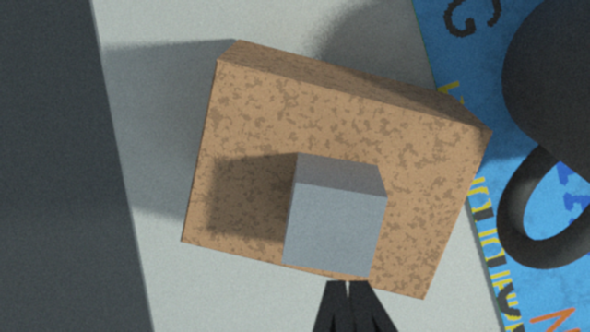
Of the box @ (336, 123) and the point at (19, 194), the more distant from the viewpoint is the point at (19, 194).
Taking depth into account, the point at (19, 194) and the box @ (336, 123) are 43 inches apart.
Checking the block @ (334, 215) against the point at (411, 229), the farther from the camera turns out to be the point at (411, 229).
From where the picture was taken, the point at (349, 56) is about 8 inches away.
Comparing the point at (13, 233) and the point at (549, 64), the more distant object is the point at (13, 233).
The depth at the point at (58, 10) is 37 inches.
From where the picture was taken, the point at (299, 151) is about 7 inches away.
The 3D distance between the point at (13, 233) and the point at (411, 229) comes to 45 inches.
